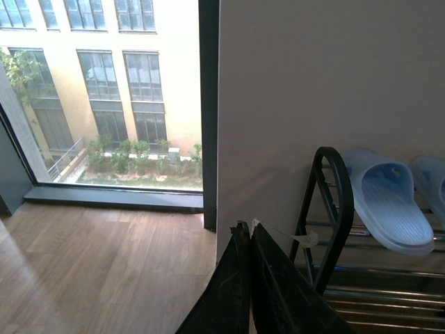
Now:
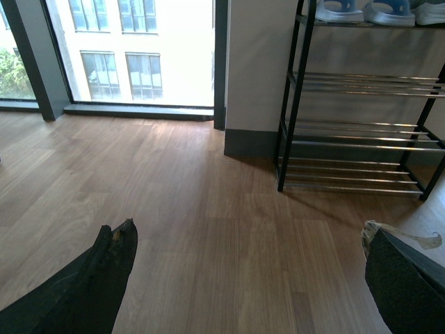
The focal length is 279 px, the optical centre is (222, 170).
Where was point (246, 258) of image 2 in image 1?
hidden
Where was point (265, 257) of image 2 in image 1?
hidden
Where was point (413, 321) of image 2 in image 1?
on the gripper
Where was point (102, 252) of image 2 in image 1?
on the gripper
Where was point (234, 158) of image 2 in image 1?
hidden
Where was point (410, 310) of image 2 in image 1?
on the gripper
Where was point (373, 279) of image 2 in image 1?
on the gripper
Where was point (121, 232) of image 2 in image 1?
on the gripper
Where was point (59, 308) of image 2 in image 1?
on the gripper
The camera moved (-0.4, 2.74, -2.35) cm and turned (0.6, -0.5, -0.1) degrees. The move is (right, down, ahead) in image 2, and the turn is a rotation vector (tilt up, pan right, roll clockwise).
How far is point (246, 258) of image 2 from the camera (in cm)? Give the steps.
Same point in image 1: hidden, so can't triangulate
Depth by eye ≈ 71.5 cm
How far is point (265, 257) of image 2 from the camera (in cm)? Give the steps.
Same point in image 1: hidden, so can't triangulate
Depth by eye ≈ 71.4 cm
